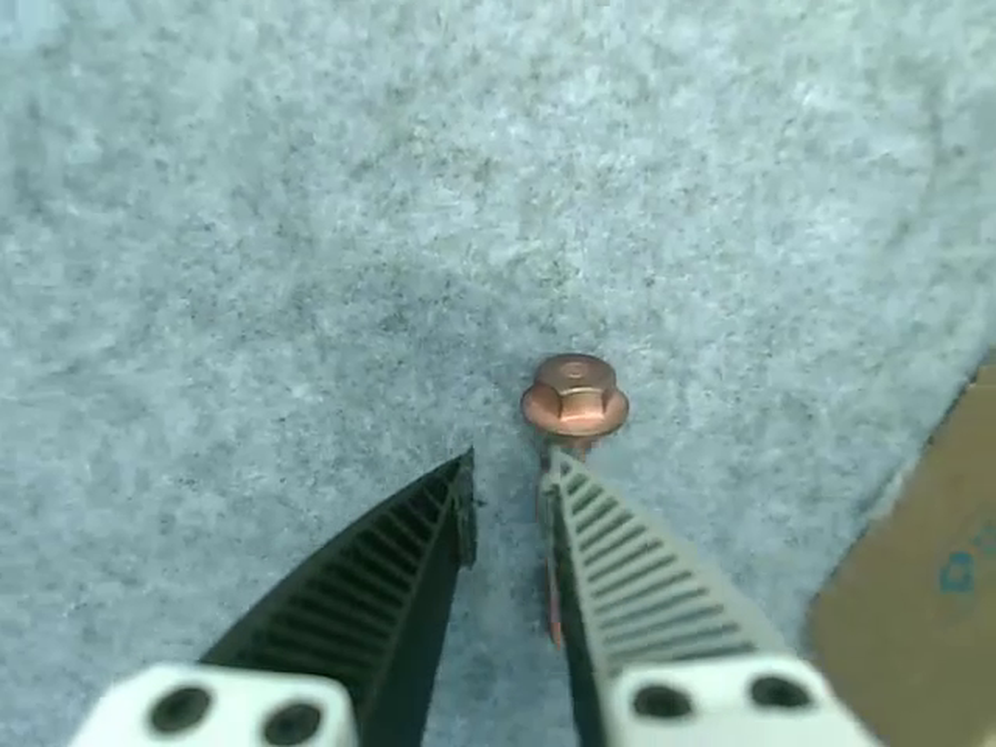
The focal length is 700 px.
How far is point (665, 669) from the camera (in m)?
0.07
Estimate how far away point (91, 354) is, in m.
0.14
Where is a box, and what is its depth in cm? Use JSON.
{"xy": [904, 615], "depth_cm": 13.5}
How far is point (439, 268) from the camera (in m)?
0.13
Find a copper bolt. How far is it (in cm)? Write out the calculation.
Position in the image: (576, 403)
Opposite edges: (536, 375), (621, 424)
Apparent size = √((621 - 536)² + (424 - 375)²) = 98 px
Actual size ≈ 1.8 cm
Depth = focal length · actual size / apparent size = 700 · 1.8 / 98 = 12.9 cm
